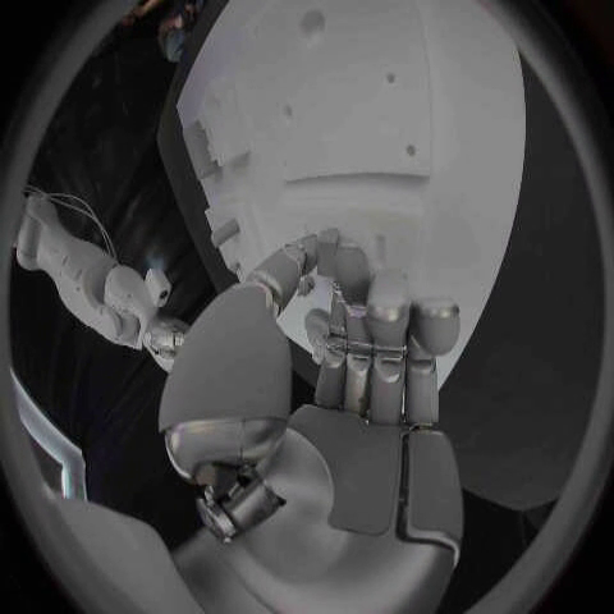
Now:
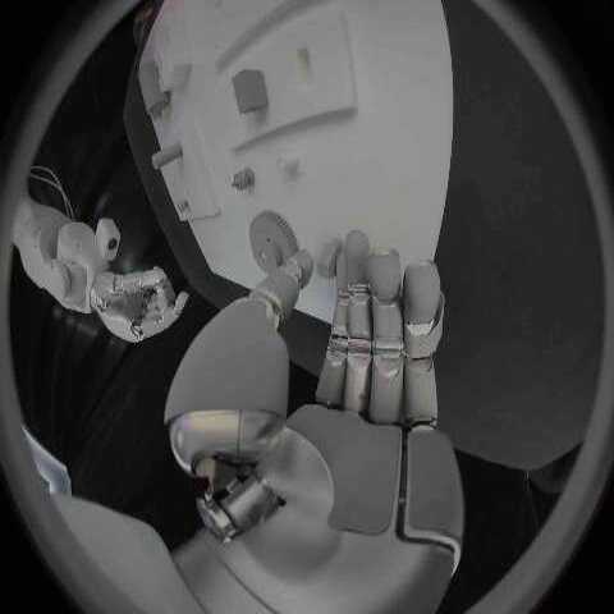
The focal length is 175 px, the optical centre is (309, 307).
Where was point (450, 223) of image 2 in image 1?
[464, 361]
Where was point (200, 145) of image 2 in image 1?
[258, 229]
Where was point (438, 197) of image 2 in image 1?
[458, 350]
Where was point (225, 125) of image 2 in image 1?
[291, 235]
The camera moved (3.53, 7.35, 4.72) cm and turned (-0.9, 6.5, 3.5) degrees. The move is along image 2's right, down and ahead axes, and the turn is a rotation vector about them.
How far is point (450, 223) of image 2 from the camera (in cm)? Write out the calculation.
Same point in image 1: (464, 361)
Lens distortion: too large to triangulate
Depth ~ 8.7 cm
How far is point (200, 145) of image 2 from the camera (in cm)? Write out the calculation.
Same point in image 1: (258, 229)
Lens distortion: too large to triangulate
Depth ~ 14.1 cm
